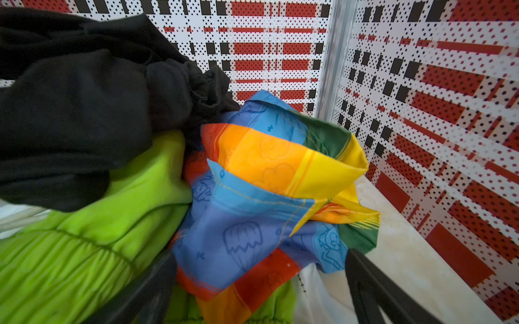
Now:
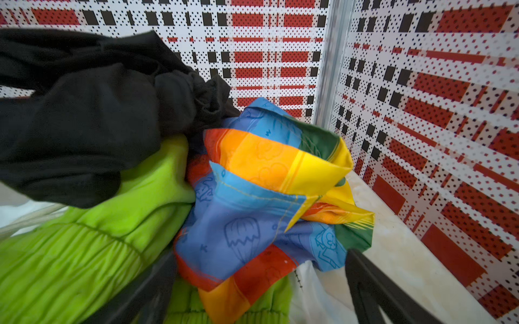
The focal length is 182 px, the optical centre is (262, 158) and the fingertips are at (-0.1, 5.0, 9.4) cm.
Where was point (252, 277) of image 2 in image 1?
[253, 284]
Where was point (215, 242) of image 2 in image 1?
[213, 249]
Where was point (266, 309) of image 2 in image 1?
[268, 318]
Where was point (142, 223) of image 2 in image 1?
[132, 228]
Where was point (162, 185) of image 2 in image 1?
[155, 185]
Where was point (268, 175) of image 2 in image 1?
[273, 177]
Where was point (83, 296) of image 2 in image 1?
[62, 315]
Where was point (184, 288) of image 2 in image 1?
[181, 295]
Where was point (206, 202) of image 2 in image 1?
[204, 203]
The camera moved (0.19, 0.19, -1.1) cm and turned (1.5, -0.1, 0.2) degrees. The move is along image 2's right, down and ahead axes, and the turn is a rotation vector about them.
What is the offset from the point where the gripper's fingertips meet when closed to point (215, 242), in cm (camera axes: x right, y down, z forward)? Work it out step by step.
Match in image 1: (213, 249)
Lens distortion: small
With the camera's turn undone = (213, 249) rotated by (-1.5, 0.1, -0.2) degrees = (213, 255)
Parallax in y = 255 − 242 = 13 px
Pixels from centre = 255 − 158 = 97 px
Depth = (focal length × move down − pixels from centre × move ahead) ÷ parallax = (182 × 0.19 − 97 × (-1.1)) ÷ 13 = (34.58 − (-106.7)) ÷ 13 = 141.28 ÷ 13 = 10.9 cm
Right of the camera ≈ -2.9 cm
Down from the camera ≈ 4.8 cm
Offset = (right, down, depth) − fingertips = (-2.9, 4.8, 10.9) − (-0.1, 5.0, 9.4) = (-2.8, -0.2, 1.5) cm
Between the fingers? maybe
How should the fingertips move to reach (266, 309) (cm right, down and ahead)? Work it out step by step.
Match in image 1: (268, 318)
Lens distortion: small
With the camera's turn undone = (268, 318) rotated by (-1.5, 0.1, -0.2) degrees = (269, 327)
Parallax in y = 327 − 309 = 18 px
Pixels from centre = 327 − 158 = 169 px
Depth = (focal length × move down − pixels from centre × move ahead) ÷ parallax = (182 × 0.19 − 169 × (-1.1)) ÷ 18 = (34.58 − (-185.9)) ÷ 18 = 220.48 ÷ 18 = 12.2 cm
Right of the camera ≈ 0.2 cm
Down from the camera ≈ 9.5 cm
Offset = (right, down, depth) − fingertips = (0.2, 9.5, 12.2) − (-0.1, 5.0, 9.4) = (0.3, 4.5, 2.8) cm
Between the fingers? no
